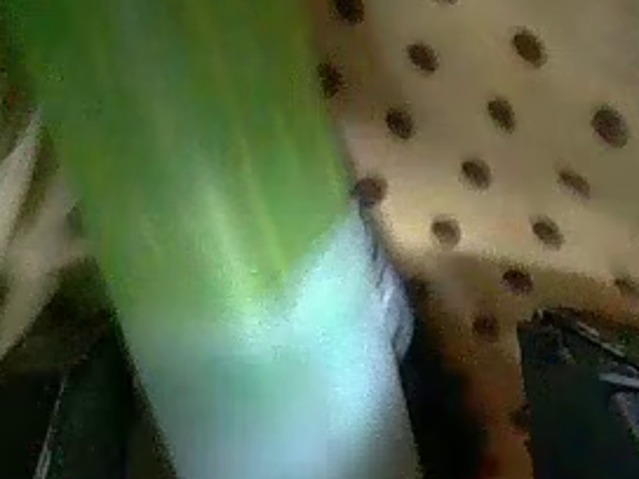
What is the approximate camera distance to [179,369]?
0.084 metres

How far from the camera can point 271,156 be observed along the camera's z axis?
7.9 centimetres

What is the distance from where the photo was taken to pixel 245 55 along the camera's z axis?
7.6 centimetres

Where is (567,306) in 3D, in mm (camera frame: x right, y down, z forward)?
(27, 7, 104)

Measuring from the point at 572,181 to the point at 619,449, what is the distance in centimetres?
3.1

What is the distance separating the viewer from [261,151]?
0.258 ft

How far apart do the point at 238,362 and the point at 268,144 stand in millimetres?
20

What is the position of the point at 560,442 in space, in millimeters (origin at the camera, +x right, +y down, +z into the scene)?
(23, 20, 91)

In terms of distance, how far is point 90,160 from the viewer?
0.254 feet

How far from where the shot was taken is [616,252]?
100mm

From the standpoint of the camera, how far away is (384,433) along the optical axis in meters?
0.093

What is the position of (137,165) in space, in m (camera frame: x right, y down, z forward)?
(-0.015, -0.006, 0.076)

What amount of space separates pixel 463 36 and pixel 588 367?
0.111 ft

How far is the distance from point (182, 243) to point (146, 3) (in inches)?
0.79

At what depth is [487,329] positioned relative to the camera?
0.360 feet

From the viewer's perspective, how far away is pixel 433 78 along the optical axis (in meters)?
0.097
